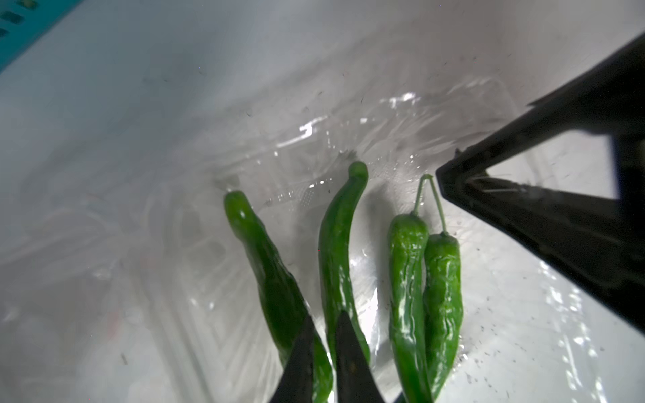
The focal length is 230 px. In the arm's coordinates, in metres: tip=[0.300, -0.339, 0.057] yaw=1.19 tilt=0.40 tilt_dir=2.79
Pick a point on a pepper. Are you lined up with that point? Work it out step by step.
Pepper: pixel (283, 321)
Where the gripper would land: (321, 321)
Offset right in the image ~ -0.017 m
Offset up in the image ~ 0.000 m
Image right, in the arm's axes = (cos(yaw), sin(yaw)) = (cos(1.19), sin(1.19)) = (0.372, 0.928)
Image up, in the arm's axes = (-sin(yaw), cos(yaw)) = (-0.928, 0.372)
Move = offset right * image right + offset up * image up = -0.017 * (0.372, 0.928) + 0.000 * (-0.928, 0.372) = (-0.006, -0.016) m
New position = tip + move = (0.300, -0.339) + (-0.006, -0.016) = (0.294, -0.355) m
Distance to move = sqrt((-0.006)**2 + (-0.016)**2) = 0.017 m
Lined up (within 0.02 m)? 0.017 < 0.02, so yes
